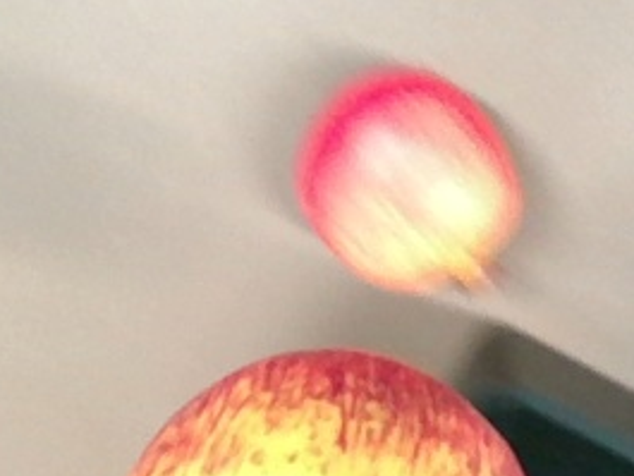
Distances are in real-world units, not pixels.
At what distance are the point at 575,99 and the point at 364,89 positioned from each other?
9.7 centimetres

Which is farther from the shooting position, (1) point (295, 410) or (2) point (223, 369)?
(2) point (223, 369)

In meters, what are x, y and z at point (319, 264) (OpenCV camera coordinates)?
(0.001, 0.012, 0.397)

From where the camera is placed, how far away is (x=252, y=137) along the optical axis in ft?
1.28

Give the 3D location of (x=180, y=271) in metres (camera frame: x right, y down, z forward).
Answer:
(-0.059, 0.015, 0.408)

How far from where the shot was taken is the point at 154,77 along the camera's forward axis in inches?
15.42

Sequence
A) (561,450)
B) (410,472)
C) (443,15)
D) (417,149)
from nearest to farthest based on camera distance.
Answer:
(410,472) < (417,149) < (443,15) < (561,450)

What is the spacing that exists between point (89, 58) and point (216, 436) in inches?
11.72

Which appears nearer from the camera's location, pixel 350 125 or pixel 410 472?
pixel 410 472

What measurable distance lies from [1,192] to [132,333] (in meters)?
0.08

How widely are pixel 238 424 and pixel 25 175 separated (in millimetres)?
311

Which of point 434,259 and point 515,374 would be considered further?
point 515,374

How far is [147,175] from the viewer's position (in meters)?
0.40

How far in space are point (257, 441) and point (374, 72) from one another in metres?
0.27

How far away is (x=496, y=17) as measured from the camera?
14.35 inches

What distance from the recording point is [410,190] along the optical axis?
31.1 cm

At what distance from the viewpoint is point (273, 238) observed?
1.306 feet

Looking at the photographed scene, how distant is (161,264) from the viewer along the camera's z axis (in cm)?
40.9

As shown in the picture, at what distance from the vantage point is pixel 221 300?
0.41m

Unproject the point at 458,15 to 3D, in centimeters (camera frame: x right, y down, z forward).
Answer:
(5.5, -8.6, 36.7)

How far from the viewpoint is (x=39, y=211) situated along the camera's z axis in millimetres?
413

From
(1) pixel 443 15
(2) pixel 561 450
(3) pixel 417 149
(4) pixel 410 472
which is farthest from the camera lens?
(2) pixel 561 450

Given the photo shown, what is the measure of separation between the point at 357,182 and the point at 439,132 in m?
0.03
